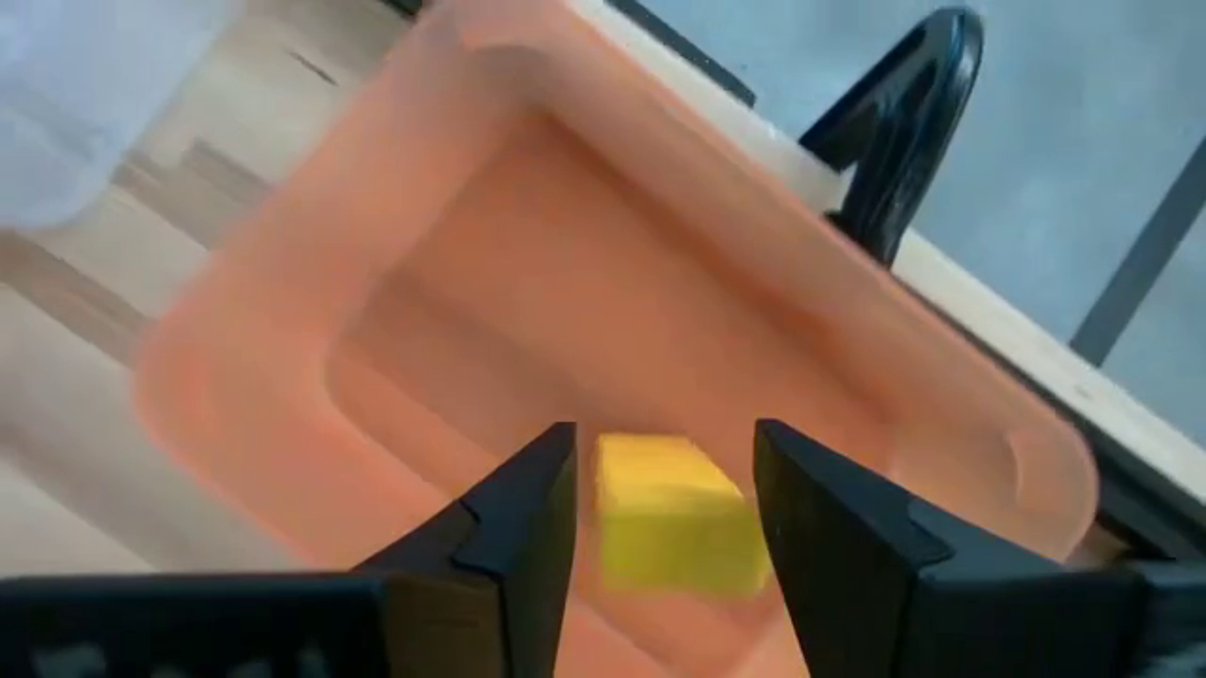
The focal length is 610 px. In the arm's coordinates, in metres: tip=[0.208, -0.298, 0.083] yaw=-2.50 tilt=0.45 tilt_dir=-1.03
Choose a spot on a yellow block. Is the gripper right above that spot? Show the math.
Yellow block: pixel (681, 530)
Where the gripper would land: (633, 420)
Gap right in the image ≈ 0.001 m
Gap up in the image ≈ -0.014 m
Image right, in the arm's axes = (cos(yaw), sin(yaw)) = (cos(-2.50), sin(-2.50)) = (-0.801, -0.598)
Image up, in the arm's axes = (-sin(yaw), cos(yaw)) = (0.598, -0.801)
Move = gap right × image right + gap up × image up = 0.001 × (-0.801, -0.598) + (-0.014) × (0.598, -0.801) = (-0.009, 0.011) m
New position = tip + move = (0.208, -0.298) + (-0.009, 0.011) = (0.199, -0.287) m
Length of the move = √((-0.009)² + 0.011²) = 0.014 m
Lined up (within 0.02 m)? 0.014 < 0.02, so yes
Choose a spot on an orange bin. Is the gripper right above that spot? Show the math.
Orange bin: pixel (541, 253)
Where the gripper would land: (633, 420)
Gap right in the image ≈ -0.030 m
Gap up in the image ≈ 0.055 m
Image right, in the arm's axes = (cos(yaw), sin(yaw)) = (cos(-2.50), sin(-2.50)) = (-0.801, -0.598)
Image up, in the arm's axes = (-sin(yaw), cos(yaw)) = (0.598, -0.801)
Move = gap right × image right + gap up × image up = -0.030 × (-0.801, -0.598) + 0.055 × (0.598, -0.801) = (0.057, -0.026) m
New position = tip + move = (0.208, -0.298) + (0.057, -0.026) = (0.265, -0.324) m
Length of the move = √(0.057² + (-0.026)²) = 0.063 m
Lined up (within 0.02 m)? 0.063 ≥ 0.02, so no
